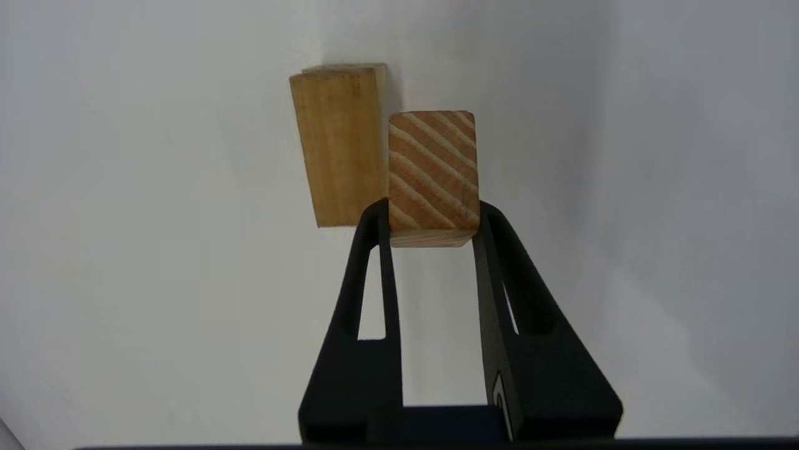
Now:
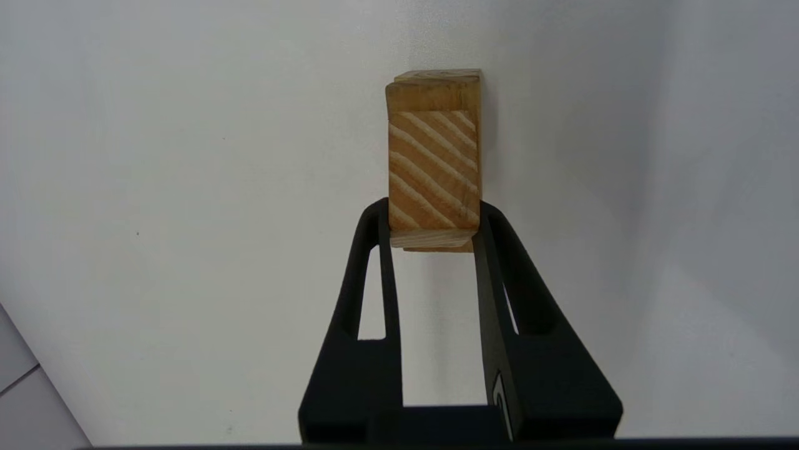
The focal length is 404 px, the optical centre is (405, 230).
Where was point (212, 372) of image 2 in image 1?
[149, 360]
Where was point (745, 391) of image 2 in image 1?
[627, 343]
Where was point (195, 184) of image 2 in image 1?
[121, 172]
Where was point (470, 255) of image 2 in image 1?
hidden
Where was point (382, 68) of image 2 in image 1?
[295, 61]
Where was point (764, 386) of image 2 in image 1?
[641, 337]
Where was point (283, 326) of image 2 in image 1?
[218, 309]
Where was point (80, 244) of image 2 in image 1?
out of view
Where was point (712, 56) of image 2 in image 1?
[574, 54]
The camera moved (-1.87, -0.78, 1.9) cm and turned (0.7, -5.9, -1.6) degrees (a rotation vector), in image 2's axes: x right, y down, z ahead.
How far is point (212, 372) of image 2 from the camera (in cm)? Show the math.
Same point in image 1: (149, 360)
Lens distortion: small
Without the rotation = (149, 360) rotated by (-0.7, 5.9, 1.6) degrees = (200, 352)
Parallax in y = 352 − 372 = -20 px
Pixels from centre = 352 − 230 = 122 px
Depth = (focal length × move down − pixels from centre × move ahead) / parallax = (404 × (-0.78) − 122 × 1.9) / (-20) = (-315.12 − 231.8) / (-20) = -546.92 / (-20) = 27.3 cm
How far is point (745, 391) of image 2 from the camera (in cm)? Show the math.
Same point in image 1: (627, 343)
Lens distortion: small
Without the rotation = (627, 343) rotated by (-0.7, 5.9, 1.6) degrees = (682, 363)
Parallax in x = 682 − 745 = -63 px
Pixels from centre = 682 − 405 = 277 px
Depth = (focal length × move right − pixels from centre × move ahead) / parallax = (404 × (-1.87) − 277 × 1.9) / (-63) = (-755.48 − 526.3) / (-63) = -1281.78 / (-63) = 20.3 cm
